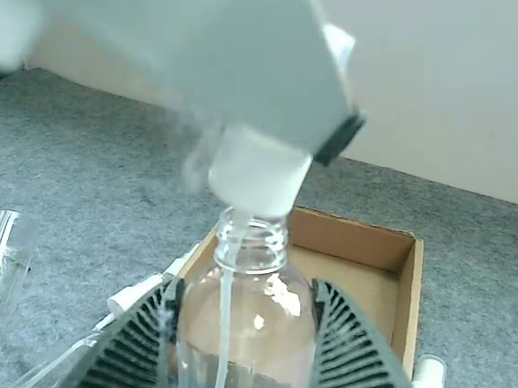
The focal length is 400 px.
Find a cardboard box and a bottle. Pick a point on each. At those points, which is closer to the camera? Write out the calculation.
Cardboard box: pixel (370, 260), depth ≈ 33.6 cm
Bottle: pixel (246, 338), depth ≈ 10.5 cm
Compare the depths: 10.5 < 33.6
Closer to the camera: bottle
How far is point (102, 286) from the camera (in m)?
0.314
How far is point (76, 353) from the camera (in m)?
0.267
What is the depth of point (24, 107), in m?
0.566
